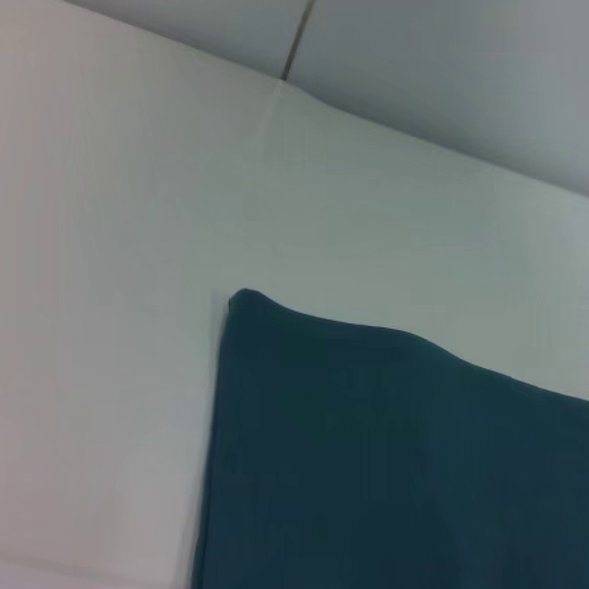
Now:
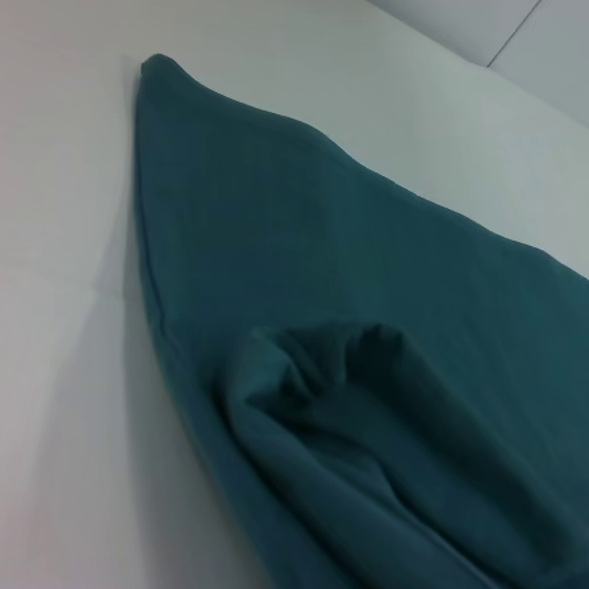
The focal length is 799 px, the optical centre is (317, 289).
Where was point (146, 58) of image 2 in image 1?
[233, 293]
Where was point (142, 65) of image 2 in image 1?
[229, 300]
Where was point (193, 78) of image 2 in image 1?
[285, 299]
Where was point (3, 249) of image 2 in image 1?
[61, 561]
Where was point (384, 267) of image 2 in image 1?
[500, 494]
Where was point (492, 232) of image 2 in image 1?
out of view
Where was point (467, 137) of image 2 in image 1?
out of view
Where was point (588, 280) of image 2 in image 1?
out of view
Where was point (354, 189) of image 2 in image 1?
[462, 398]
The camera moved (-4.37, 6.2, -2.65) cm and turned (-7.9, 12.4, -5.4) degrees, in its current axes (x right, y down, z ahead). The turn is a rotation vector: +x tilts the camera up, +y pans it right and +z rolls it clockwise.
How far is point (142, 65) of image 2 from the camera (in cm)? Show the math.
Same point in image 1: (229, 300)
Lens distortion: small
With the camera's turn undone = (229, 300) rotated by (7.9, -12.4, 5.4) degrees = (50, 169)
Shift in y = 169 - 65 = 104 px
Pixels from centre = 169 - 289 = -120 px
Depth = (focal length · move down - pixels from centre · move ahead) / shift = (799 · 6.2 - (-120) · (-2.65)) / 104 = (4953.8 - 318) / 104 = 4635.8 / 104 = 44.6 cm
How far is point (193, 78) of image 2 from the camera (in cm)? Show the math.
Same point in image 1: (285, 299)
Lens distortion: small
With the camera's turn undone = (285, 299) rotated by (7.9, -12.4, 5.4) degrees = (111, 175)
Shift in y = 175 - 78 = 97 px
Pixels from centre = 175 - 289 = -114 px
Depth = (focal length · move down - pixels from centre · move ahead) / shift = (799 · 6.2 - (-114) · (-2.65)) / 97 = (4953.8 - 302.1) / 97 = 4651.7 / 97 = 48.0 cm
